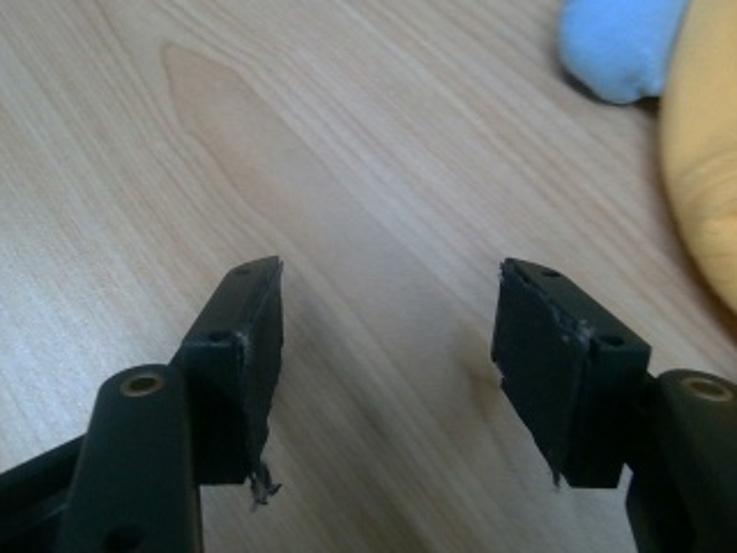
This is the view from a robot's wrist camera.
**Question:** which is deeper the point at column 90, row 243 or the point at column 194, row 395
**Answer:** The point at column 90, row 243

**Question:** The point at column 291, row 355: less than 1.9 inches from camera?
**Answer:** No

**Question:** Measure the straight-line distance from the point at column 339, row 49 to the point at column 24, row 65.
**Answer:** 3.6 inches

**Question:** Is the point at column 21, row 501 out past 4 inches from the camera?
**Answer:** No

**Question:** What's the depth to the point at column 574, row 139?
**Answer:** 5.6 inches

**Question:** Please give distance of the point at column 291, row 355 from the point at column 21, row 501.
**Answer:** 2.4 inches

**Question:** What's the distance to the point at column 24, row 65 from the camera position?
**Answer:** 5.5 inches

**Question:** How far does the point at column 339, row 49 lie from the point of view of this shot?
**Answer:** 5.9 inches

